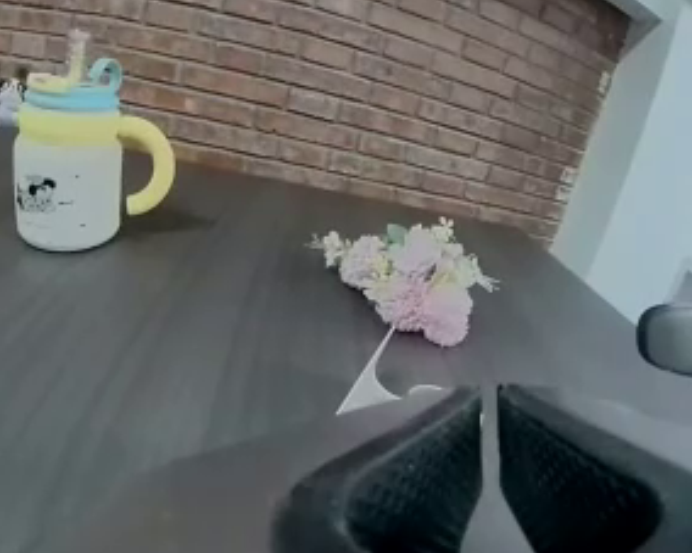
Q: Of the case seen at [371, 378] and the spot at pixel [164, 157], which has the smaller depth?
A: the case seen at [371, 378]
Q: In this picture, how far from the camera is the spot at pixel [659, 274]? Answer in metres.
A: roughly 0.874 m
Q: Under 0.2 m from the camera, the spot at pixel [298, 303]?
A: no
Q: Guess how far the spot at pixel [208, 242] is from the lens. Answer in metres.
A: roughly 0.470 m
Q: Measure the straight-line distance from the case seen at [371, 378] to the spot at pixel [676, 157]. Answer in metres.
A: roughly 1.014 m
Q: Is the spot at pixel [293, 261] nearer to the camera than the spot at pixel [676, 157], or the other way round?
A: the spot at pixel [293, 261]
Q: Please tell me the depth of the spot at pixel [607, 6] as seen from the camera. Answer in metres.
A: roughly 0.655 m
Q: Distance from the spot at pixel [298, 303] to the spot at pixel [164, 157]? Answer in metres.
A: roughly 0.222 m
